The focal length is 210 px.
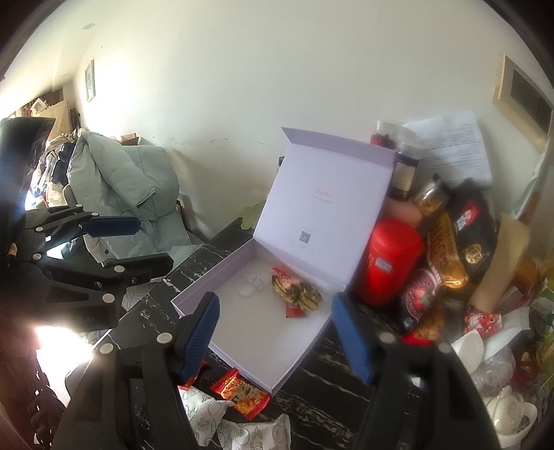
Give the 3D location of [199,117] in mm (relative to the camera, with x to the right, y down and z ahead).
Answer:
(-269, -437, 635)

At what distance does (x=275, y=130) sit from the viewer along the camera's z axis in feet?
1.757

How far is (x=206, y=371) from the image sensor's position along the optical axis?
0.928 feet

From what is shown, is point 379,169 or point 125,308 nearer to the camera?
point 379,169

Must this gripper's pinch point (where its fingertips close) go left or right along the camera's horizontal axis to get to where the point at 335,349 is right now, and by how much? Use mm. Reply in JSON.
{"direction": "right", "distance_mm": 101}

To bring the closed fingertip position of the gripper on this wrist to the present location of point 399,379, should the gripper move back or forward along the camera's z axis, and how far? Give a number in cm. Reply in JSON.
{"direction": "back", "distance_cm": 7.9}

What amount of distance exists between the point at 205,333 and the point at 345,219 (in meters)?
0.325

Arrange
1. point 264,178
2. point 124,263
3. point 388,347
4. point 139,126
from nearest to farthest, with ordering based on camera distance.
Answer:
point 388,347 → point 124,263 → point 264,178 → point 139,126

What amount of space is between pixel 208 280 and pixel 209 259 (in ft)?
0.348

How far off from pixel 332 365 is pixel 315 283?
0.164 metres

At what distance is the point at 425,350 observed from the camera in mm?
64

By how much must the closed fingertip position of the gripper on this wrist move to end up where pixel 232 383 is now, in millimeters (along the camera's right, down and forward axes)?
(-64, 173, 126)

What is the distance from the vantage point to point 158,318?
352 mm

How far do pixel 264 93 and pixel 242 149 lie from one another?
19.6 centimetres

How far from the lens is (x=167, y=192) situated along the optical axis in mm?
811

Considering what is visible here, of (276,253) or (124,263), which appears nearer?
(124,263)

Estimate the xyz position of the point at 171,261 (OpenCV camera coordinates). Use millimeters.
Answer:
(-77, 16, 145)

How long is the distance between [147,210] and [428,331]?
0.987 meters

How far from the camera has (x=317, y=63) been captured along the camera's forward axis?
36.6 cm

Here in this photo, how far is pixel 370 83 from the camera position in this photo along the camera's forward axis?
337 millimetres

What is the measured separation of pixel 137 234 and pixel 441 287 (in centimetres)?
92.6

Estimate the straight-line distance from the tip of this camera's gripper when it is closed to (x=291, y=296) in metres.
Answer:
0.239

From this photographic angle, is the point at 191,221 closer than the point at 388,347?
No

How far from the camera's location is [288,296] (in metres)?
0.361

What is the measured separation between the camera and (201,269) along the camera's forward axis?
1.500 feet

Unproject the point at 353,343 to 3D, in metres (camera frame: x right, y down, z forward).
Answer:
(0.034, 0.046, 0.081)

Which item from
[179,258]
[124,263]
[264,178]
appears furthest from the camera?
[179,258]
